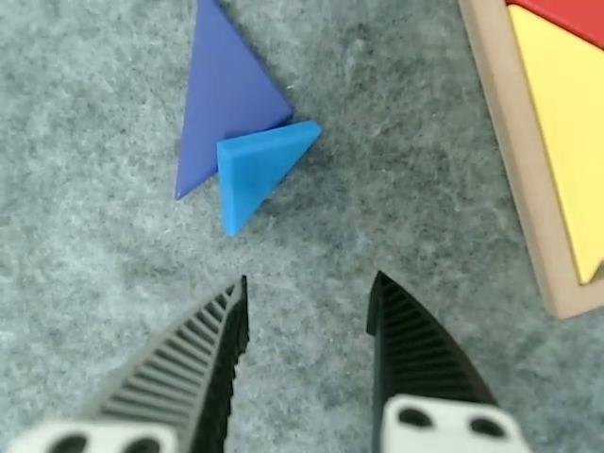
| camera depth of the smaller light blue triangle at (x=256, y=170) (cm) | 13.7 |
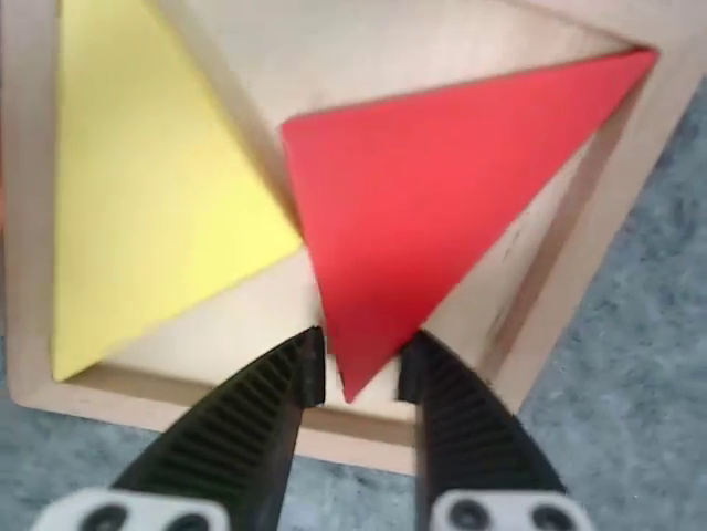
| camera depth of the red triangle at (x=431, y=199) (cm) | 10.5 |
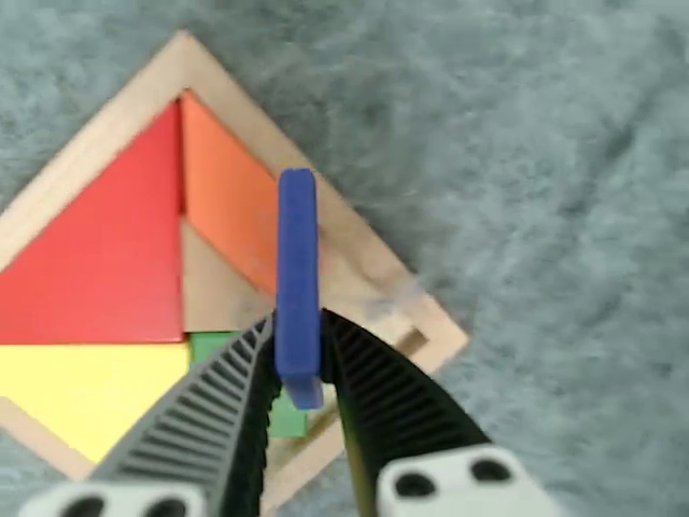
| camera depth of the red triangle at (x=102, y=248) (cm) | 13.5 |
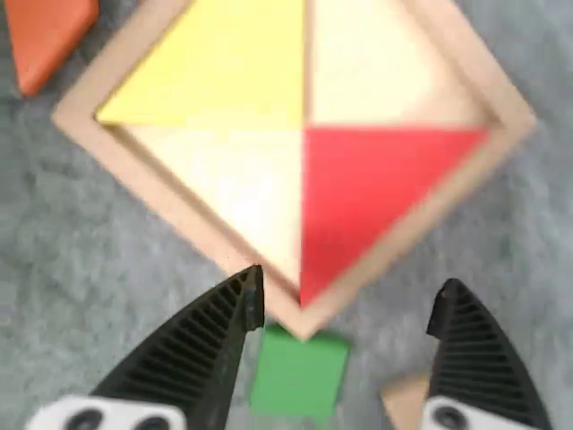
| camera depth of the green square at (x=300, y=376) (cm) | 16.8 |
